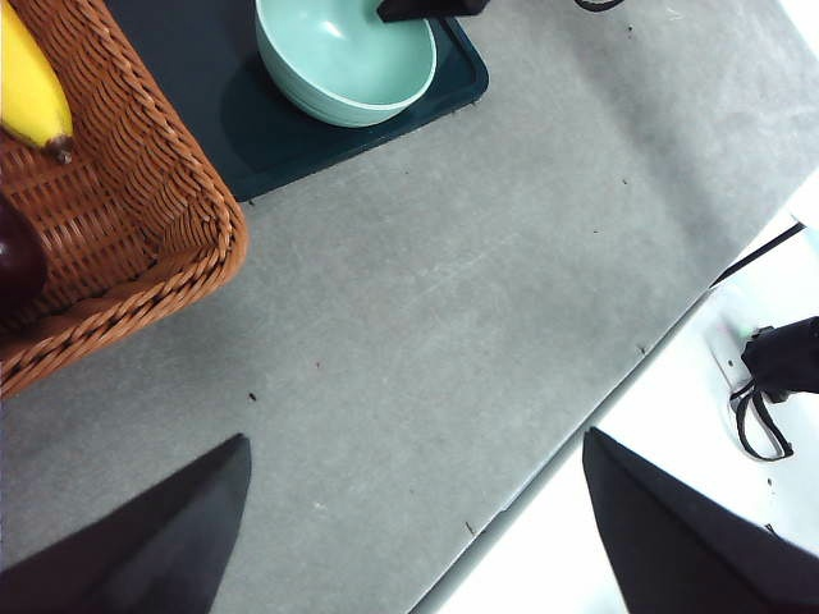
Robot, is the plum at column 15, row 262 under 0.4 metres from your finger tips? (Y/N)
Answer:
Y
how to center the jaws on the basket at column 142, row 218? left or right, up or down, how much
Measure in metres.
Answer:
0.152 metres left and 0.005 metres up to line up with the basket at column 142, row 218.
how far is the basket at column 142, row 218 in front of gripper along the direction its pointing
Measure in metres.
Answer:
0.211 metres from the fingertips.
